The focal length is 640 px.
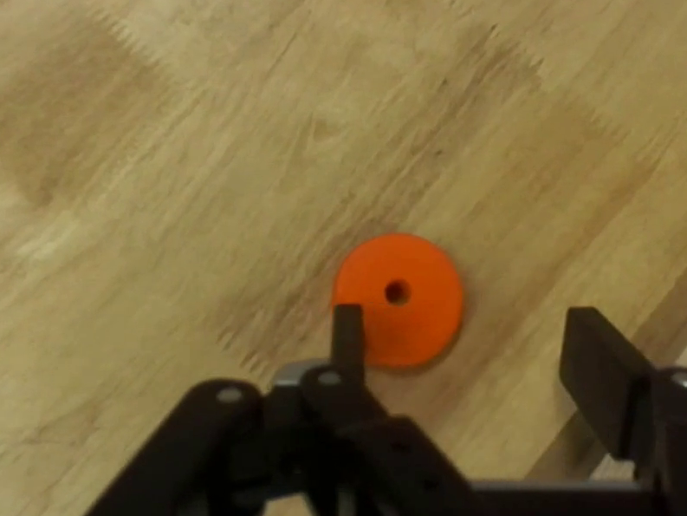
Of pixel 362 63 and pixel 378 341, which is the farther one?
pixel 362 63

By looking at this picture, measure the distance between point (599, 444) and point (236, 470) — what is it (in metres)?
0.11

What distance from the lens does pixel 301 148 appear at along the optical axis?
0.646ft

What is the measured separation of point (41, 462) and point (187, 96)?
11.4 cm

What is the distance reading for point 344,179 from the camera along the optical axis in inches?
7.68

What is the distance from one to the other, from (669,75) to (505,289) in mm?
93

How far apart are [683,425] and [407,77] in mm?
138

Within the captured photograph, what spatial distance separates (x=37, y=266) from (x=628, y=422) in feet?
0.53

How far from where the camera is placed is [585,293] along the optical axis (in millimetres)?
190

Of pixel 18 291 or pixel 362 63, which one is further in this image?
pixel 362 63

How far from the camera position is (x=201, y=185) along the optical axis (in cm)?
19.3

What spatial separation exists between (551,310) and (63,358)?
5.56 inches

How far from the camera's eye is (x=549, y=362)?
0.605ft

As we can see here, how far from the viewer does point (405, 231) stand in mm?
192

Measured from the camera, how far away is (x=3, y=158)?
19.1cm

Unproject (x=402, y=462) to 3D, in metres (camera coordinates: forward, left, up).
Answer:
(0.091, -0.008, -0.029)

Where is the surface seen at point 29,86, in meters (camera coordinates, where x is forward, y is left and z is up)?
(0.197, 0.097, 0.053)

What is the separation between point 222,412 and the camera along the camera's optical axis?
0.360 ft

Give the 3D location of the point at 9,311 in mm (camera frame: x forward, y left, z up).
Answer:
(181, 95, -15)

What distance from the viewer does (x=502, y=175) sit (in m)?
0.20
